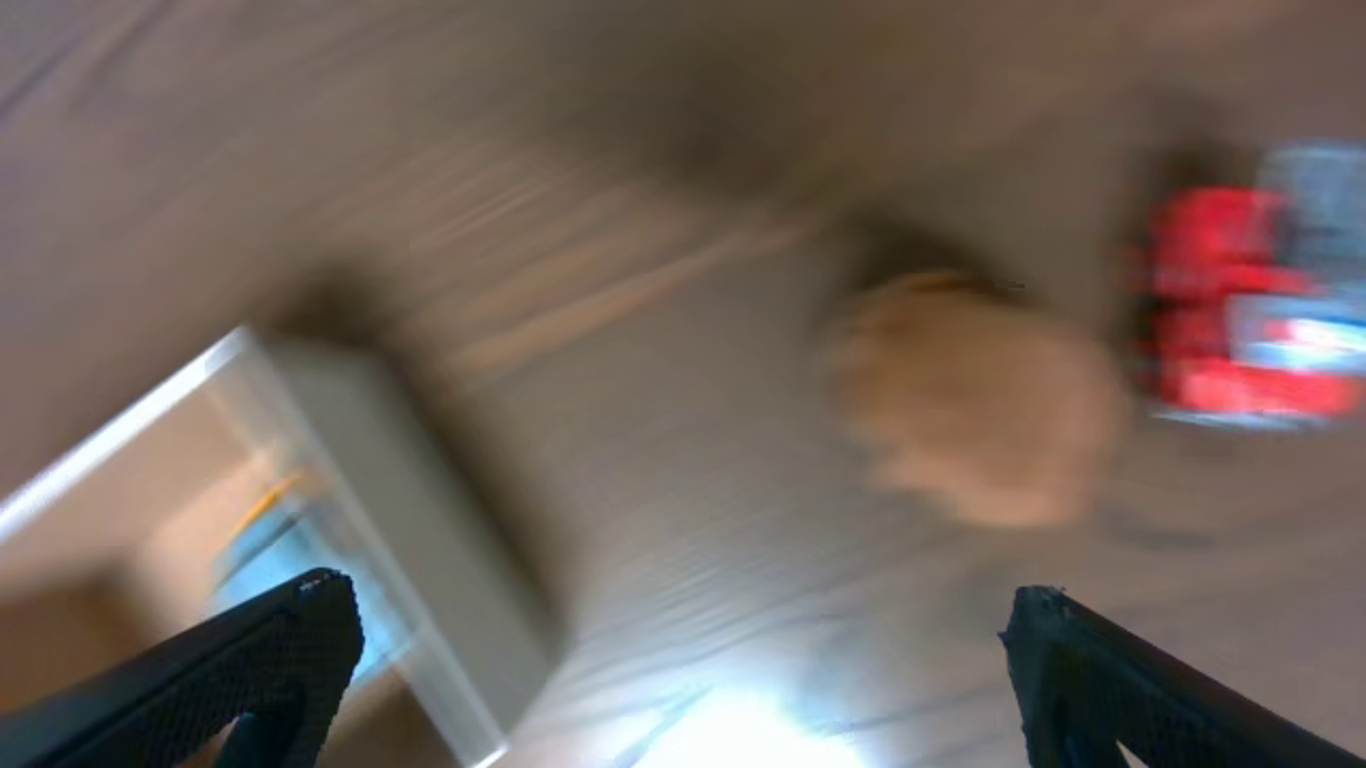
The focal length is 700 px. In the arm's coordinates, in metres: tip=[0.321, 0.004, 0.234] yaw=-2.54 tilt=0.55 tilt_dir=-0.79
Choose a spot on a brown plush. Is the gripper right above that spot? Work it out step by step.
Brown plush: pixel (978, 391)
Spot straight below the gripper: (732, 507)
Offset right in the picture ~ 0.093 m
Offset up in the picture ~ 0.049 m
Picture right, in the arm's axes = (cos(yaw), sin(yaw)) = (cos(-2.54), sin(-2.54)) = (-0.824, -0.566)
Picture up, in the arm's axes = (-sin(yaw), cos(yaw)) = (0.566, -0.824)
Move = offset right * picture right + offset up * picture up = 0.093 * (-0.824, -0.566) + 0.049 * (0.566, -0.824) = (-0.049, -0.093) m
Goal = tip + move = (0.321, 0.004) + (-0.049, -0.093) = (0.272, -0.089) m
Distance to move = sqrt((-0.049)**2 + (-0.093)**2) = 0.105 m
Lined up (within 0.02 m)? 0.105 >= 0.02, so no
